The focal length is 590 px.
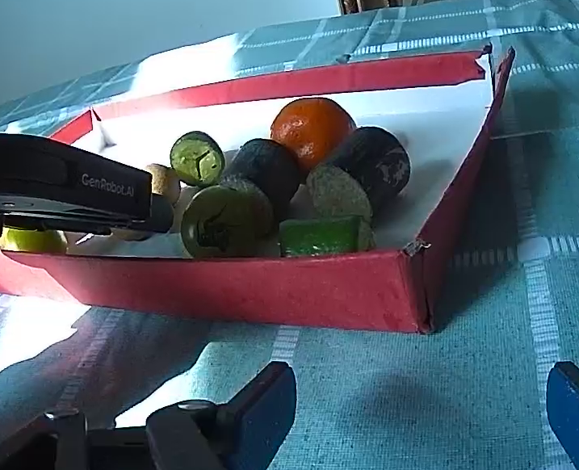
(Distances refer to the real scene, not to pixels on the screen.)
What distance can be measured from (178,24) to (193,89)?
58.3cm

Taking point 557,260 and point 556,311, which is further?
point 557,260

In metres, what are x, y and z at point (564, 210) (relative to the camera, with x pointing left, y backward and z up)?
(-0.113, -0.232, 0.010)

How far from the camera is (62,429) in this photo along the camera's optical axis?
0.087m

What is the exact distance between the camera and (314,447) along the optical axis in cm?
17.1

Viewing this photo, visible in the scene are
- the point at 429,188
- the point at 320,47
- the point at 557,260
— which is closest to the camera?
the point at 557,260

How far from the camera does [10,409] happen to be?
0.227 m

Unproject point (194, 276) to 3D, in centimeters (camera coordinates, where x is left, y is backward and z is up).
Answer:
(3.5, -21.8, -1.5)

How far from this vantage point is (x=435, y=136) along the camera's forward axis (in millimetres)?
311

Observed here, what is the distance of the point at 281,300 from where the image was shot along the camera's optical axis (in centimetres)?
20.9

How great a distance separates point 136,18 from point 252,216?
79.2cm

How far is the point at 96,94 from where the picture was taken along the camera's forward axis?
2.157 ft

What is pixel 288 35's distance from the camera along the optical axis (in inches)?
24.77

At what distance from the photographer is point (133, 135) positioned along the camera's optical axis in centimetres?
44.7

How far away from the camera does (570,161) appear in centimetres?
26.2

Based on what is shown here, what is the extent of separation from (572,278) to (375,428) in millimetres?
89

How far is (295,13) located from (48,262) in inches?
29.42

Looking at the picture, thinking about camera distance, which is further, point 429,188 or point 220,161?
point 220,161

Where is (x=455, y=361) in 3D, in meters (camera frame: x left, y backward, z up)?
(-0.051, -0.182, -0.040)

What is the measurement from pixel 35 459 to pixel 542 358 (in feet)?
0.479

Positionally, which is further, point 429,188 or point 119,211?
point 429,188

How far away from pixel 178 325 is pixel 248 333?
0.034 metres

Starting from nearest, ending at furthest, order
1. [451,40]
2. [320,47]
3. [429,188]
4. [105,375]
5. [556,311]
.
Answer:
[556,311]
[105,375]
[429,188]
[451,40]
[320,47]
